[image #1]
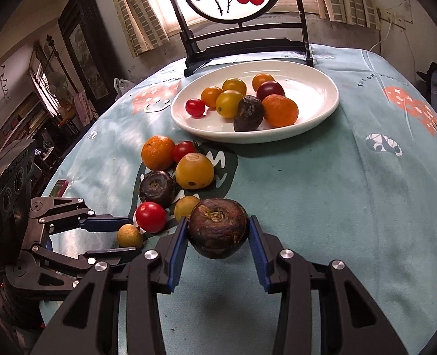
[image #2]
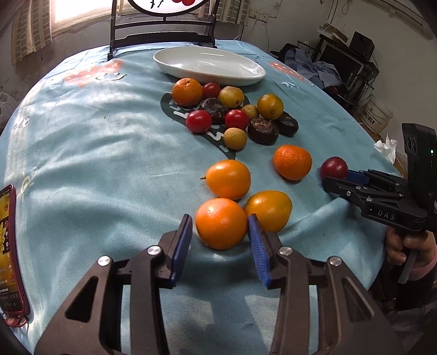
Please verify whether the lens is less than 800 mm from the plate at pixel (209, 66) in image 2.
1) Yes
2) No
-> 1
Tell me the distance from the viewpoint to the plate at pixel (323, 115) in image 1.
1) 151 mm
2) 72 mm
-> 1
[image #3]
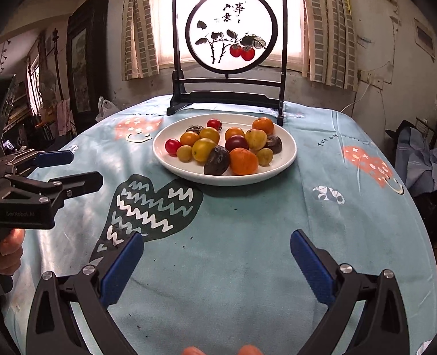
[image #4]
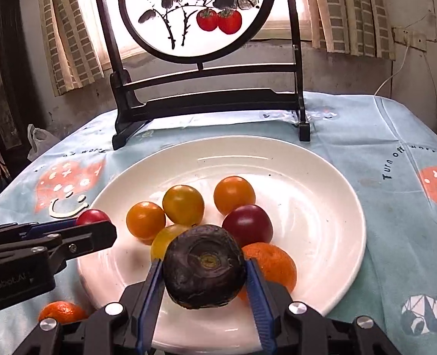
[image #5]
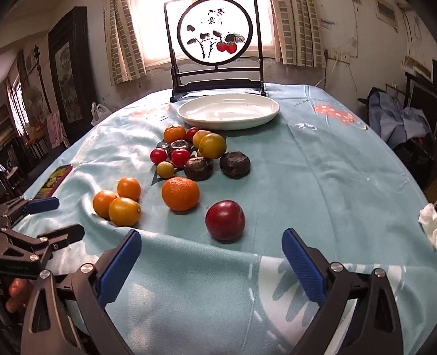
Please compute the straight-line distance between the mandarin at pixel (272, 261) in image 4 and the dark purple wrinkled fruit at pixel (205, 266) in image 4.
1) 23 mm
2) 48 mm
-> 2
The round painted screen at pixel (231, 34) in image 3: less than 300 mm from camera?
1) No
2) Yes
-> 1
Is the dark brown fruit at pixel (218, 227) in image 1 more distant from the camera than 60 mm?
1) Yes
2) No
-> 1
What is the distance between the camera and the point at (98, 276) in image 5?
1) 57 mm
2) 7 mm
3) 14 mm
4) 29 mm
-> 1
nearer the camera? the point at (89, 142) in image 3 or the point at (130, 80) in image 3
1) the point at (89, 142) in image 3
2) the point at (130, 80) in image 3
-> 1
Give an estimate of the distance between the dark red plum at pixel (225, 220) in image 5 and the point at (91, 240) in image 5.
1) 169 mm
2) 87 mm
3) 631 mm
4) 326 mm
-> 1
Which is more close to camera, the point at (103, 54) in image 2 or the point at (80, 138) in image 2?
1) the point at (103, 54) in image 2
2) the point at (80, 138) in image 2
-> 2
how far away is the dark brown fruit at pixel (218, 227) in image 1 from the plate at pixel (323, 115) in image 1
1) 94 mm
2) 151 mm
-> 2
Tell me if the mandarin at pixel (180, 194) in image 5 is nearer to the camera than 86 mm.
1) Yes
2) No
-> 2
